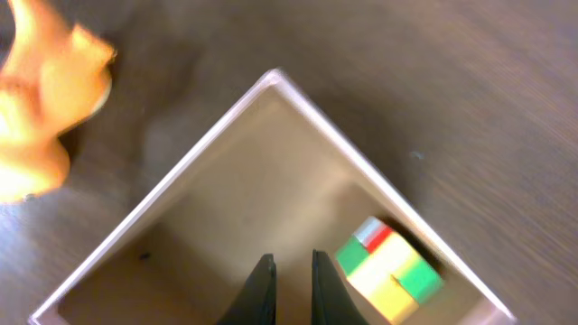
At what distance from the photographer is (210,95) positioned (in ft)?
0.82

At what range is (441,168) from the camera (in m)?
0.26

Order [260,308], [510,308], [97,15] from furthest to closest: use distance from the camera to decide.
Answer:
[510,308] > [97,15] > [260,308]

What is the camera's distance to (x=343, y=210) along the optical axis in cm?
25.6

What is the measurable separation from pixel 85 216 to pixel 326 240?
21.2 centimetres

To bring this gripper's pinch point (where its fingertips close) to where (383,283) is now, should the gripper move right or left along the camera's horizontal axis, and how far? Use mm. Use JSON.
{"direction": "right", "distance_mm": 70}

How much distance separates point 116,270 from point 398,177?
0.24m

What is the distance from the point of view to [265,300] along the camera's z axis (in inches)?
2.55

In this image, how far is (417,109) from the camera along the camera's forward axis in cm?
25.3

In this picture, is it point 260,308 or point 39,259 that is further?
point 39,259

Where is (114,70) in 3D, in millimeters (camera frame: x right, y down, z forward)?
(-145, -77, 246)

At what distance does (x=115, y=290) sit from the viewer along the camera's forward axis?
0.21 m

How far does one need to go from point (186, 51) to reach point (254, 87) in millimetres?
65

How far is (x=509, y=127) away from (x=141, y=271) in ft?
1.12

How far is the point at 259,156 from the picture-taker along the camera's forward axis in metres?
0.25

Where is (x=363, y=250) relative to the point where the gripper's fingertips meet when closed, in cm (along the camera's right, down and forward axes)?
(6.0, 3.4, 13.2)

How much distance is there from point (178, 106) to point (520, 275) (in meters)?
0.34

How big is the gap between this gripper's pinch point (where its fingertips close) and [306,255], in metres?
0.17

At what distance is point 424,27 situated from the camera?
249 mm

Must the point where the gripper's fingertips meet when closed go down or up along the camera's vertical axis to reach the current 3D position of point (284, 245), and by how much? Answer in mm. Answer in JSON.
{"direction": "down", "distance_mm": 39}

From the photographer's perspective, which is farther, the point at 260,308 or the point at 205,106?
the point at 205,106

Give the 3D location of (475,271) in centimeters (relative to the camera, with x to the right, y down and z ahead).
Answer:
(17.2, 10.0, 26.5)

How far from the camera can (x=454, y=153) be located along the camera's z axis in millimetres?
257

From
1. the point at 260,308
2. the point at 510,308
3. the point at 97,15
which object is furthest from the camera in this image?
the point at 510,308

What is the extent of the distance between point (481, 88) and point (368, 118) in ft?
0.34

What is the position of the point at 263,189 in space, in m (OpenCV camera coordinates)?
(-0.020, 0.024, 0.254)
